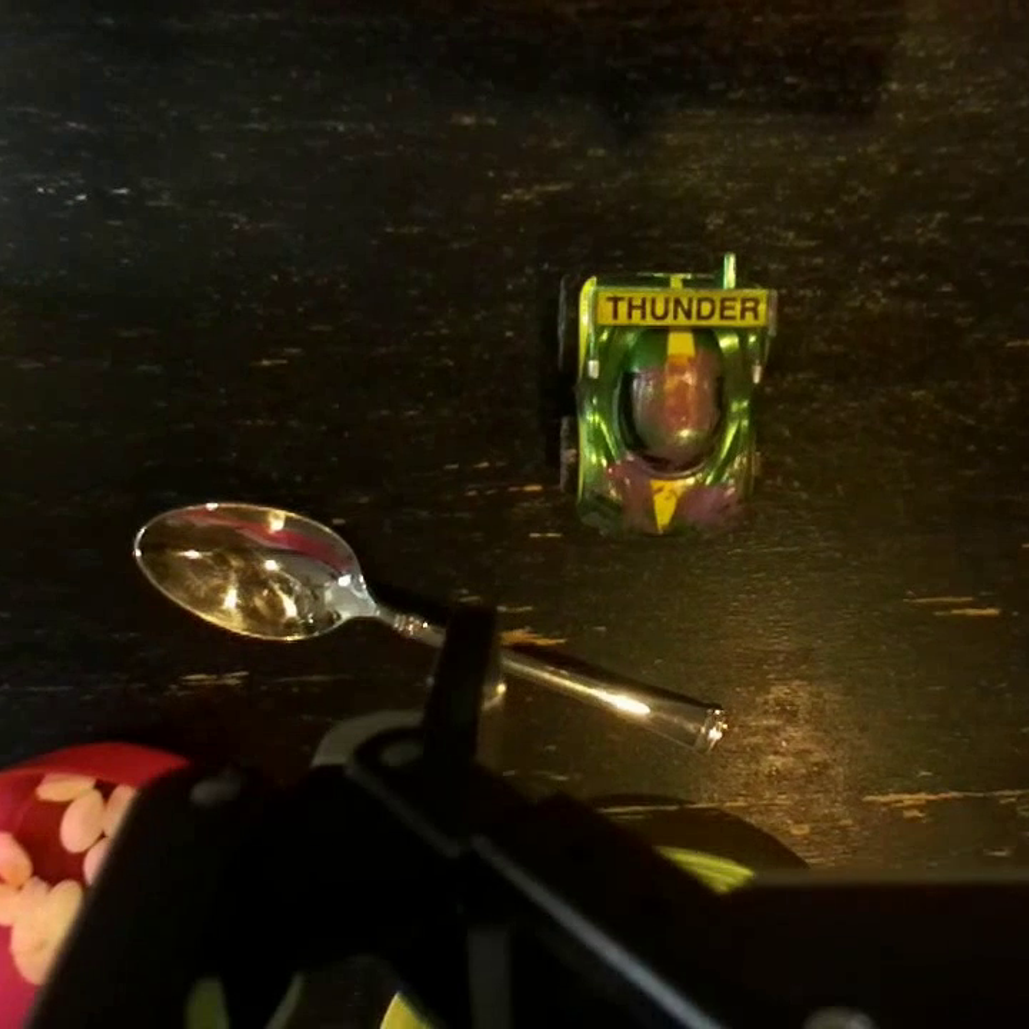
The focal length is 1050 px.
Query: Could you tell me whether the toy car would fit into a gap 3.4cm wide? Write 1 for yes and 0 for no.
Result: 0
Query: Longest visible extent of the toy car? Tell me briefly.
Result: It measures roughly 7.5cm.
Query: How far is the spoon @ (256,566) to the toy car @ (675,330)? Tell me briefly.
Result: roughly 14.5cm
